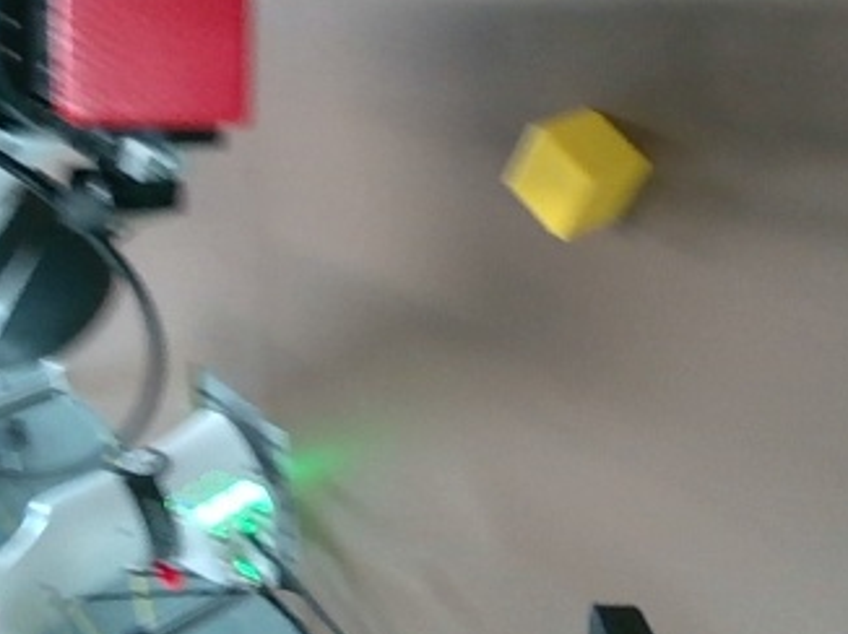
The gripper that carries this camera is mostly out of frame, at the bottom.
What move do the gripper fingers need, in their own frame, to reach the yellow block seen at x=573, y=172 in millimetres?
right 128 mm, up 62 mm and forward 408 mm
What move do the gripper fingers need, in their own frame, to reach the red block seen at x=149, y=24 in millimetres?
left 46 mm, up 110 mm and forward 114 mm
